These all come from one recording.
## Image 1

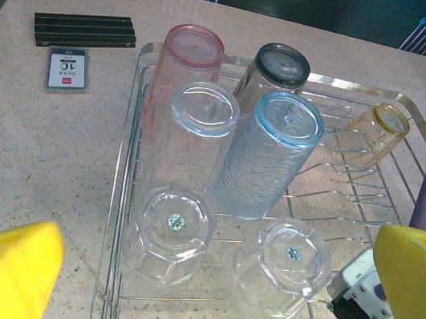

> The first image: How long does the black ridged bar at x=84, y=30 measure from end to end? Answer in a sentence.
Judging from the image, the black ridged bar at x=84, y=30 is about 150 millimetres long.
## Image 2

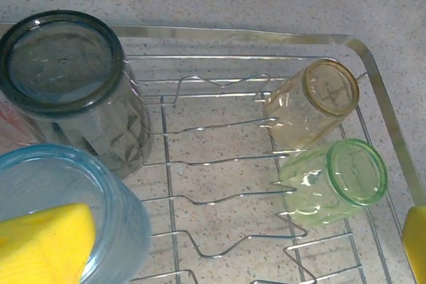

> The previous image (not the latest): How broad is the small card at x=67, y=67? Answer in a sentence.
From the image, the width of the small card at x=67, y=67 is estimated at 49 millimetres.
